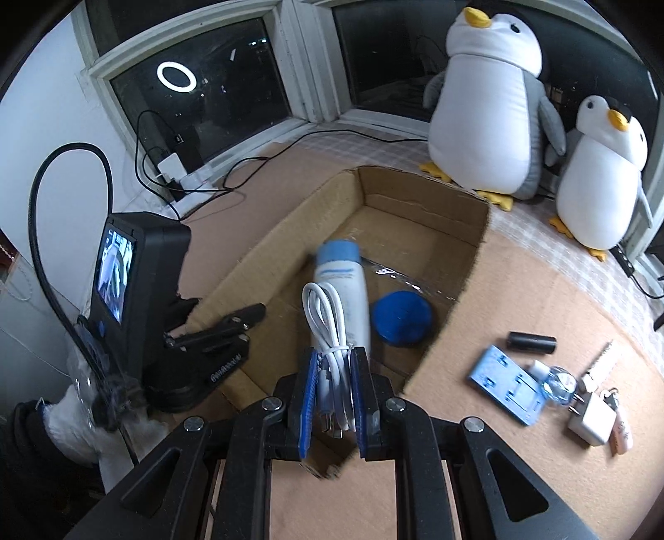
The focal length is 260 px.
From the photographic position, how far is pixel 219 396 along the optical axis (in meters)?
0.213

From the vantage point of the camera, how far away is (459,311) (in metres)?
0.218

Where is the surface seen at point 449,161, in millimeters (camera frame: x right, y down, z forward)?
(160, -175, 297)

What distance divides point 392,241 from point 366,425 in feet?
0.736

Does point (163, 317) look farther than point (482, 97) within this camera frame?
No

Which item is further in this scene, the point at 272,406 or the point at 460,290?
the point at 460,290

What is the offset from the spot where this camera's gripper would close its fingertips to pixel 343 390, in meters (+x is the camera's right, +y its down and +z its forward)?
(0.003, 0.010, -0.018)

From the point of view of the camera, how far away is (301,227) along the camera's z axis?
25.7cm

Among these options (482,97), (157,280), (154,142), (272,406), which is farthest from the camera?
(154,142)

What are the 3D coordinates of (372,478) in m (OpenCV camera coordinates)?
(0.030, 0.144, 0.154)

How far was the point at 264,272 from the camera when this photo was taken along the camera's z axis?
241mm

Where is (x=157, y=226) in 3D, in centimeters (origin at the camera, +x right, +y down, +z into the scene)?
(-8.3, -2.9, 9.7)

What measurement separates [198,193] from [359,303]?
0.385 metres

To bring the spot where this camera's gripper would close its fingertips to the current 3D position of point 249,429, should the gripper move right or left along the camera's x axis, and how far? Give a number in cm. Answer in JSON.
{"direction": "left", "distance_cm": 2.6}

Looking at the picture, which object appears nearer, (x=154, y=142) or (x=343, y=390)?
(x=343, y=390)

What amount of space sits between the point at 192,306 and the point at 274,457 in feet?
0.598

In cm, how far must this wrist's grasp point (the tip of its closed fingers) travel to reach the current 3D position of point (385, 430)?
6.0

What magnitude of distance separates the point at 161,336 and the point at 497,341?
0.832 feet

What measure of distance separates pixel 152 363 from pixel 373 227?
25.5cm

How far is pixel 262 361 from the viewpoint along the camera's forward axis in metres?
0.222

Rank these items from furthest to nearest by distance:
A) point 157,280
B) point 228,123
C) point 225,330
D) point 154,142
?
point 228,123
point 154,142
point 225,330
point 157,280

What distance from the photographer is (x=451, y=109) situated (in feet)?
0.811

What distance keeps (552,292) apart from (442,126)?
0.828 feet

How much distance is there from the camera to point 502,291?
218 millimetres

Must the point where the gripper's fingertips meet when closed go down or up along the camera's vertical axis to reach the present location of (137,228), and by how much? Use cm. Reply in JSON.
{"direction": "up", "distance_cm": 6.5}

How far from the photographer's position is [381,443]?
0.067 m

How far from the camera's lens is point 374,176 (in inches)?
10.89
